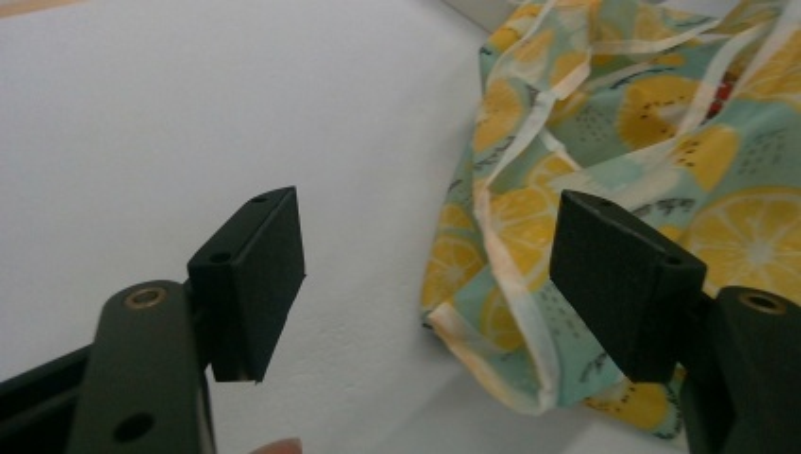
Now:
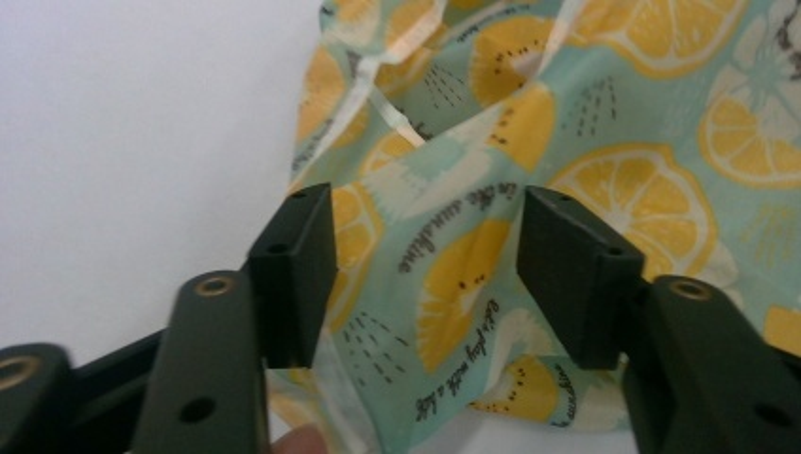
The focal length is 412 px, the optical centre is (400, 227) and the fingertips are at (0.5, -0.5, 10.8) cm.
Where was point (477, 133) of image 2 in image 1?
[653, 158]
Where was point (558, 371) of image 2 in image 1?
[665, 387]
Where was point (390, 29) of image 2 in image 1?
[554, 72]
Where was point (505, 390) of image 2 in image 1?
[619, 392]
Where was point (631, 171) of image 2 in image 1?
[777, 212]
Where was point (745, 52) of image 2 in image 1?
out of view
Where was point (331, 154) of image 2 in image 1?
[514, 162]
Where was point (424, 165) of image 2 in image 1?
[605, 177]
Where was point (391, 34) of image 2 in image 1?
[555, 77]
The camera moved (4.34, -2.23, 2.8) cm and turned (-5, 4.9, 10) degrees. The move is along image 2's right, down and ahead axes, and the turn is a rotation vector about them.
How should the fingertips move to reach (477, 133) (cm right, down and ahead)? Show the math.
Match in image 1: (653, 158)
Lens distortion: small
Corrected for the turn = (653, 158) rotated by (5, -4.9, -10) degrees = (594, 85)
Disparity in x = 594 − 477 = 117 px
Pixels from centre = 594 − 400 = 194 px
Depth = (focal length × move right − pixels from centre × move ahead) ÷ disparity = (412 × 4.34 − 194 × 2.8) ÷ 117 = (1788.08 − 543.2) ÷ 117 = 1244.88 ÷ 117 = 10.6 cm
Right of the camera = (x − centre x) × depth ÷ focal length = (477 − 400) × 10.6 ÷ 412 = 2.0 cm
Down from the camera = (y − centre y) × depth ÷ focal length = (133 − 227) × 10.6 ÷ 412 = -2.4 cm
Offset = (right, down, depth) − fingertips = (2.0, -2.4, 10.6) − (0.5, -0.5, 10.8) = (1.5, -1.9, -0.2) cm
Is that point where the fingertips would close? no
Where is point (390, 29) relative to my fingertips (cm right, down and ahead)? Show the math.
Match in image 1: (554, 72)
Lens distortion: small
Corrected for the turn = (554, 72) rotated by (5, -4.9, -10) degrees = (488, 12)
Disparity in x = 488 − 390 = 98 px
Pixels from centre = 488 − 400 = 88 px
Depth = (focal length × move right − pixels from centre × move ahead) ÷ disparity = (412 × 4.34 − 88 × 2.8) ÷ 98 = (1788.08 − 246.4) ÷ 98 = 1541.68 ÷ 98 = 15.7 cm
Right of the camera = (x − centre x) × depth ÷ focal length = (390 − 400) × 15.7 ÷ 412 = -0.4 cm
Down from the camera = (y − centre y) × depth ÷ focal length = (29 − 227) × 15.7 ÷ 412 = -7.5 cm
Offset = (right, down, depth) − fingertips = (-0.4, -7.5, 15.7) − (0.5, -0.5, 10.8) = (-0.9, -7.0, 4.9) cm
Is that point where the fingertips would close? no
